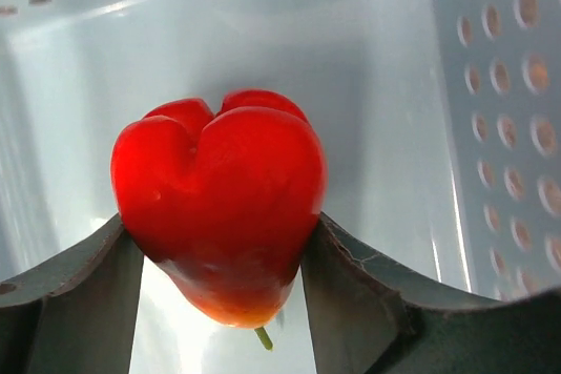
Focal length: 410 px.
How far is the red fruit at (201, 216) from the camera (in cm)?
11.2
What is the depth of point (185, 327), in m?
0.178
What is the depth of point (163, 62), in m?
0.161
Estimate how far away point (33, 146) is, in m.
0.176
